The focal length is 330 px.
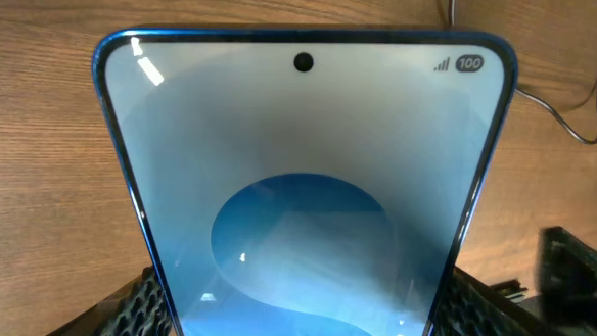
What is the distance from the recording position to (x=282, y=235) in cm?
8.0

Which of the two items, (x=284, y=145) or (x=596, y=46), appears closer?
(x=284, y=145)

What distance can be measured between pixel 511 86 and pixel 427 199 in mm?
28

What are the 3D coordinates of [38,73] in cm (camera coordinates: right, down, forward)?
(-14.3, -5.2, 18.4)

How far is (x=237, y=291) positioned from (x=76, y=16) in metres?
0.178

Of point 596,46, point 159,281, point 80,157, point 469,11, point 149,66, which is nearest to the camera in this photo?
point 149,66

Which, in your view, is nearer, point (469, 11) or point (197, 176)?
point (197, 176)

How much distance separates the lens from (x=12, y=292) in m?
0.233

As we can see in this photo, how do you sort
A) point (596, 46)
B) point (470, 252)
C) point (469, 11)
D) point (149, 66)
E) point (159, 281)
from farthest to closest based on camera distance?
point (470, 252)
point (596, 46)
point (469, 11)
point (159, 281)
point (149, 66)

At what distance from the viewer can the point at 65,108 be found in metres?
0.196

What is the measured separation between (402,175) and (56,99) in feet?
0.677

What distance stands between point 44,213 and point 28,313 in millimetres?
86

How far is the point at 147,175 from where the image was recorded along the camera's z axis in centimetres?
7.2

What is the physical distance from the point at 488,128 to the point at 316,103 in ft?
0.110

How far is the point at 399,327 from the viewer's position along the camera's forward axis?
0.094 m

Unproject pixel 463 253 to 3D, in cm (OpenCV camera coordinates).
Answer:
(22.4, 11.6, 44.3)

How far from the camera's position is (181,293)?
89 mm

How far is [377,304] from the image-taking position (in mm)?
89

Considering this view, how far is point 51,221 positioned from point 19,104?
79 millimetres

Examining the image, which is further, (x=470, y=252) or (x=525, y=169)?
(x=470, y=252)

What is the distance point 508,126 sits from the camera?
0.358 metres

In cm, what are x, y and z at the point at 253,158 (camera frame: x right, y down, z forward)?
(-0.9, -0.2, 7.0)

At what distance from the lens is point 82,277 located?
0.811 feet
